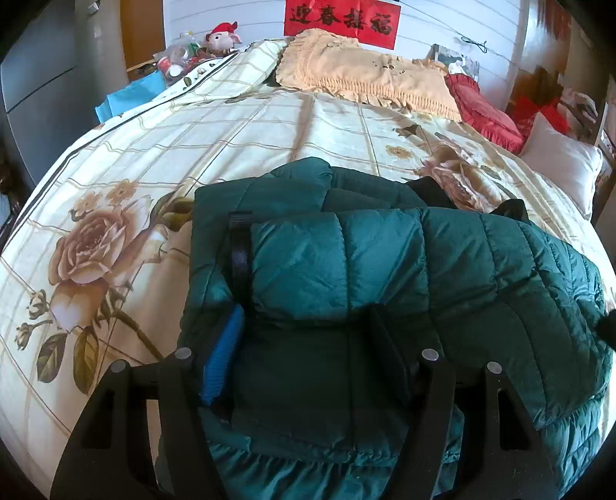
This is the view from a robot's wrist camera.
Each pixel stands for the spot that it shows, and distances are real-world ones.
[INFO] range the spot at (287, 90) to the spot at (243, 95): 13.1 cm
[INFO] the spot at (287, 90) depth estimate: 57.9 cm
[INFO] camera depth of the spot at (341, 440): 6.8 cm
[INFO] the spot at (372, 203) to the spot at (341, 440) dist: 12.8 cm
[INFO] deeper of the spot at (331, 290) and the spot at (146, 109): The spot at (146, 109)
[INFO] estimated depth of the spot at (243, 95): 56.2 cm
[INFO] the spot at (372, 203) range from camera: 14.0 cm
